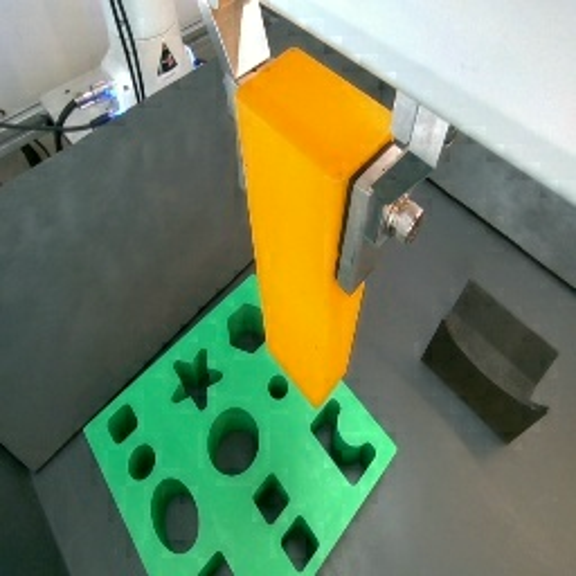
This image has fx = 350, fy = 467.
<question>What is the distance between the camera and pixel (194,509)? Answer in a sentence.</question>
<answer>It's roughly 375mm from the lens.</answer>
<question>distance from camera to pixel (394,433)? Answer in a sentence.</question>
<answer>Pixel (394,433) sits about 419mm away.</answer>
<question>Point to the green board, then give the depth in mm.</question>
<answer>(226,462), 398mm</answer>
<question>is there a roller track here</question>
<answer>nope</answer>
